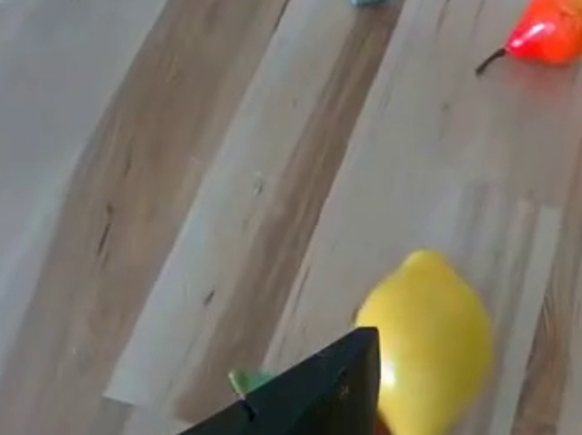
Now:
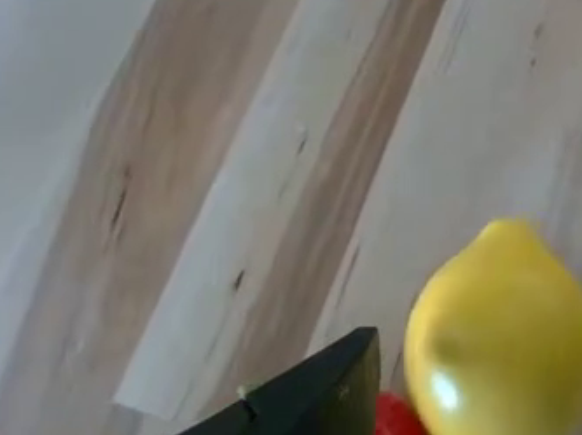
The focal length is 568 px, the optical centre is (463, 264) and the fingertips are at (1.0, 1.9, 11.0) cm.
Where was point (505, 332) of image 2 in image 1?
[427, 332]
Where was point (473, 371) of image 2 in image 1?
[405, 359]
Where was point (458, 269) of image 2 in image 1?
[393, 288]
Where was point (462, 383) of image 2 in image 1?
[398, 371]
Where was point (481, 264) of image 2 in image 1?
[410, 284]
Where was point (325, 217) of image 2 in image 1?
[280, 247]
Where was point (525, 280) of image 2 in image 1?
[439, 295]
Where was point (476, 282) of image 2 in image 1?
[406, 296]
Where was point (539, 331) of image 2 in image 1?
[449, 330]
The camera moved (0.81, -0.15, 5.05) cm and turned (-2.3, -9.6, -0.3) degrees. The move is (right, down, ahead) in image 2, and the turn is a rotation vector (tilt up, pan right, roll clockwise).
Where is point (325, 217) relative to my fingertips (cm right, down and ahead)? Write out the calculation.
Same point in image 1: (280, 247)
Lens distortion: small
Corrected for the turn = (280, 247) rotated by (2.3, 9.6, 0.3) degrees = (380, 224)
Disparity in x = 380 − 325 = 55 px
Pixels from centre = 380 − 463 = -83 px
Depth = (focal length × move right − pixels from centre × move ahead) / disparity = (568 × 0.81 − (-83) × 5.05) / 55 = (460.08 − (-419.15)) / 55 = 879.23 / 55 = 16.0 cm
Right of the camera = (x − centre x) × depth / focal length = (325 − 463) × 16.0 / 568 = -3.9 cm
Down from the camera = (y − centre y) × depth / focal length = (217 − 264) × 16.0 / 568 = -1.3 cm
From the fingertips = (right, down, depth) − fingertips = (-3.9, -1.3, 16.0) − (1.0, 1.9, 11.0) = (-4.9, -3.2, 5.0) cm
Between the fingers? no
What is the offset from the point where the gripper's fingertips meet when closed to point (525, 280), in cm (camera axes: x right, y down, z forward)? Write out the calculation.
Same point in image 1: (439, 295)
Lens distortion: small
Corrected for the turn = (439, 295) rotated by (2.3, 9.6, 0.3) degrees = (534, 272)
Disparity in x = 534 − 525 = 9 px, too small to triangulate
Depth ≈ 11.6 cm
Right of the camera = (x − centre x) × depth / focal length = (525 − 463) × 11.6 / 568 = 1.3 cm
Down from the camera = (y − centre y) × depth / focal length = (280 − 264) × 11.6 / 568 = 0.3 cm
From the fingertips = (right, down, depth) − fingertips = (1.3, 0.3, 11.6) − (1.0, 1.9, 11.0) = (0.3, -1.6, 0.6) cm
Between the fingers? maybe
